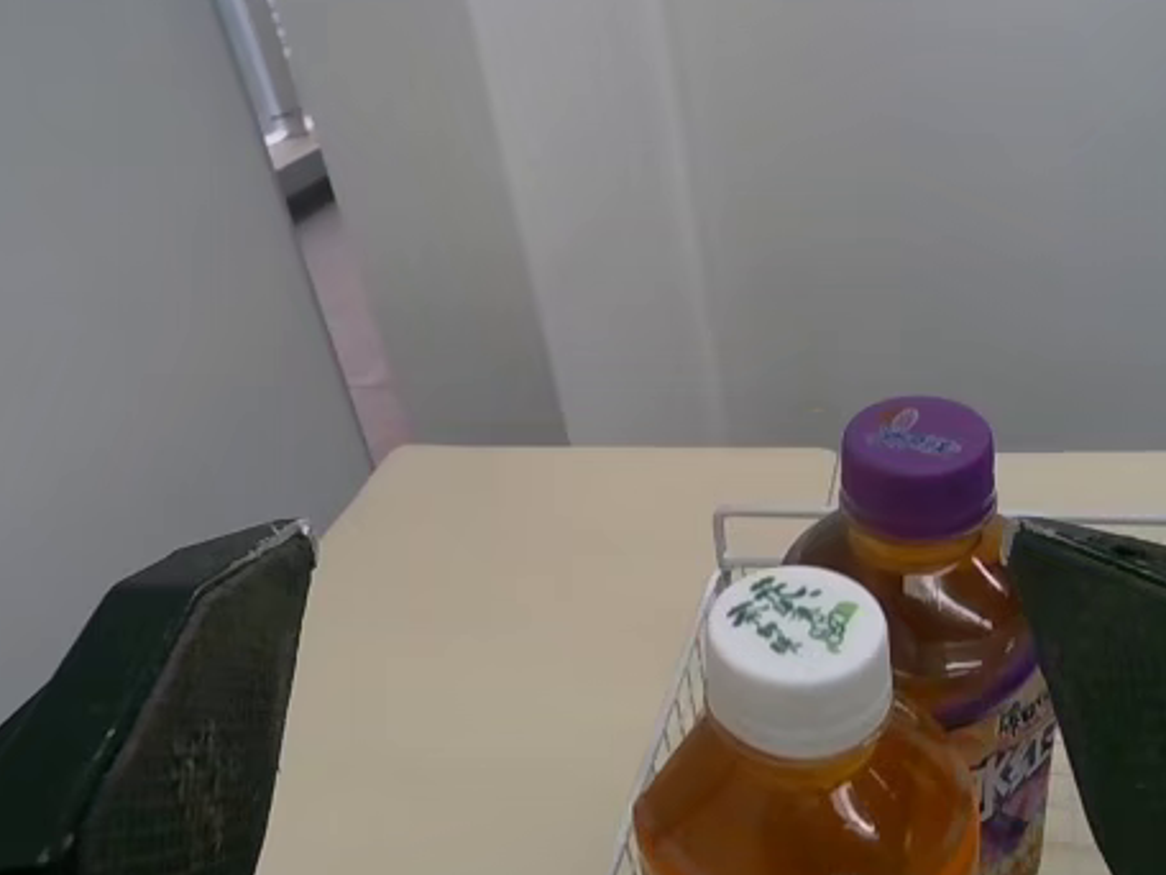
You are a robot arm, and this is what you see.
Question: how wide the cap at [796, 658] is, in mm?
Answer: From the image, the width of the cap at [796, 658] is estimated at 29 millimeters.

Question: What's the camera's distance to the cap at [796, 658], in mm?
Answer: The range from the camera to the cap at [796, 658] is 161 millimeters.

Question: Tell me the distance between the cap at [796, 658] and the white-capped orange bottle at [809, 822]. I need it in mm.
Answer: The actual distance between the cap at [796, 658] and the white-capped orange bottle at [809, 822] is close to 28 millimeters.

